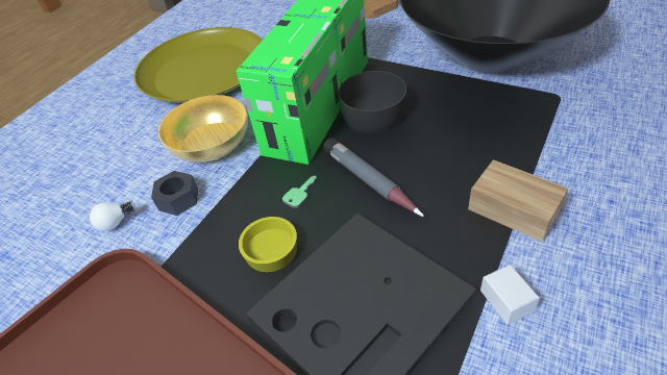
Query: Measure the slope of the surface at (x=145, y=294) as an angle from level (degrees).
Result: 0
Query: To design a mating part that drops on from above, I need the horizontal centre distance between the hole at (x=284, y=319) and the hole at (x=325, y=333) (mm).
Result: 35
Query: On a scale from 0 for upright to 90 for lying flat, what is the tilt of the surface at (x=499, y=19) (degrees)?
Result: 44
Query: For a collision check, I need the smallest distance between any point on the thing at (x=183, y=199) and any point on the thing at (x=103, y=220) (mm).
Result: 18
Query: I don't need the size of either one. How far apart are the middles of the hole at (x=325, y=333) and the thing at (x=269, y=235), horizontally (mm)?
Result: 102
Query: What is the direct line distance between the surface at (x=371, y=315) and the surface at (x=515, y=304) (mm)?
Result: 104
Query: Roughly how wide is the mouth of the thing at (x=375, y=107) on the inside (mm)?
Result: 72
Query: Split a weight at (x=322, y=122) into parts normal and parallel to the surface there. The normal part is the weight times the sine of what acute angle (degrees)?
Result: 0
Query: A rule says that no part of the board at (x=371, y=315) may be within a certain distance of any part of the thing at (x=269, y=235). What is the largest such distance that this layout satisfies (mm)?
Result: 12
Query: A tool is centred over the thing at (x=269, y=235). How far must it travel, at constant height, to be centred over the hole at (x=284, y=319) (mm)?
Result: 77
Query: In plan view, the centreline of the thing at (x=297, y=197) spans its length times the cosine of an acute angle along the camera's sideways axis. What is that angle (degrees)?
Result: 54
